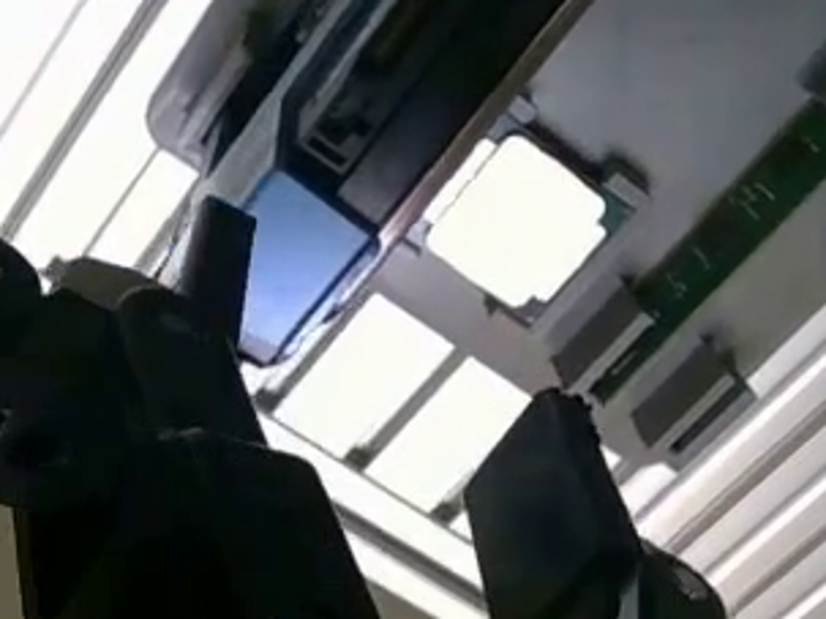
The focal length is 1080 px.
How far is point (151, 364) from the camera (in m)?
0.11
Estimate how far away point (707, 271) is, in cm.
31.0
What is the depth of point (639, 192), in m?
0.31
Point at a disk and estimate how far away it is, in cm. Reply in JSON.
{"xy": [426, 28], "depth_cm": 15.3}
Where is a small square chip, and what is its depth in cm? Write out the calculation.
Position in the image: (516, 214)
Opposite edges: (475, 281), (560, 161)
Apparent span = √((560 - 475)² + (281 - 161)²) = 147 px
Real span ≈ 4.2 cm
Distance = focal length · real span / apparent span = 1080 · 4.2 / 147 = 30.9 cm
